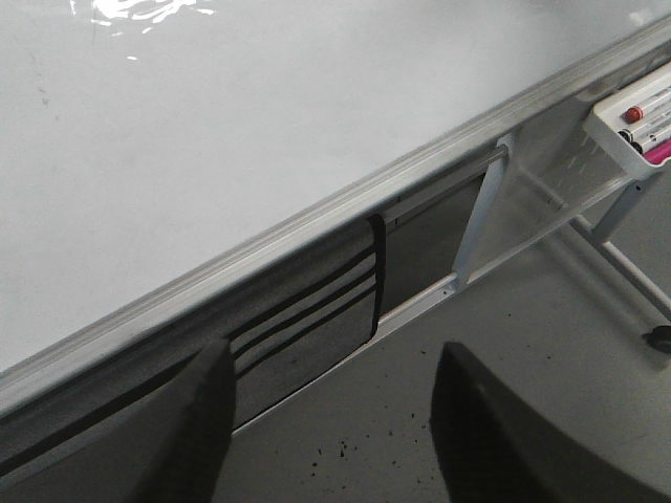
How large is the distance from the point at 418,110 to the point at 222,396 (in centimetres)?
24.0

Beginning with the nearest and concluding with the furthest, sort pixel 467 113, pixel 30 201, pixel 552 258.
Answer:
pixel 30 201, pixel 467 113, pixel 552 258

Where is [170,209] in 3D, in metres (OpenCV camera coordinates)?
(-0.083, -0.011, 0.261)

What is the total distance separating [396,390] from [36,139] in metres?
0.956

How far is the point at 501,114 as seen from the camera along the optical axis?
331 millimetres

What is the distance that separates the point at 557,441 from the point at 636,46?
1.194 feet

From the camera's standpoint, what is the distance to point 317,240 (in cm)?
30.5

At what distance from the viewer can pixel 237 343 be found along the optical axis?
42.9 cm

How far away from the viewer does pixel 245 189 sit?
0.275 meters

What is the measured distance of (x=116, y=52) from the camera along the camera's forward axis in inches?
8.97

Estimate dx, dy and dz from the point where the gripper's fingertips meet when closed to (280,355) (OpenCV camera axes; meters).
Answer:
(-0.054, 0.089, 0.387)

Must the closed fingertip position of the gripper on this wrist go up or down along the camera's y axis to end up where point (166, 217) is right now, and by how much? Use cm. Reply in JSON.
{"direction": "up", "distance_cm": 4.0}

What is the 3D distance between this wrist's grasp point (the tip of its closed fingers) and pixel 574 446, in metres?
0.053

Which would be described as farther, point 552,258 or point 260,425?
point 552,258

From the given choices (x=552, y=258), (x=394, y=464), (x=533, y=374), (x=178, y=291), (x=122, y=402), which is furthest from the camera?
(x=552, y=258)

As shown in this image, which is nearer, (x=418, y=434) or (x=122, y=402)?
(x=122, y=402)

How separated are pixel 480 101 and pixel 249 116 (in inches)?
5.83

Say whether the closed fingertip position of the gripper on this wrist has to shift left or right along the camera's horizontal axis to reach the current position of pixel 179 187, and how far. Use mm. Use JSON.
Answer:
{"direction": "left", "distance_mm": 78}

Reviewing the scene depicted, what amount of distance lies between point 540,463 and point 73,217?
231 millimetres

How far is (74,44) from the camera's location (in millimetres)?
220

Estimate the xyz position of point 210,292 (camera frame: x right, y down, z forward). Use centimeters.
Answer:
(-6.9, 3.4, 28.3)

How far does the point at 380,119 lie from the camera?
29.6 centimetres

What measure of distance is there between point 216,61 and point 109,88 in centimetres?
5.0

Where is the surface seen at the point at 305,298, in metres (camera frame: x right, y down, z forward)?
(-0.026, 0.058, 0.442)

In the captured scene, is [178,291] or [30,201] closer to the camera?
[30,201]

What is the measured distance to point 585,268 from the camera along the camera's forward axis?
120.0 centimetres

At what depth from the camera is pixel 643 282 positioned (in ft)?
3.550
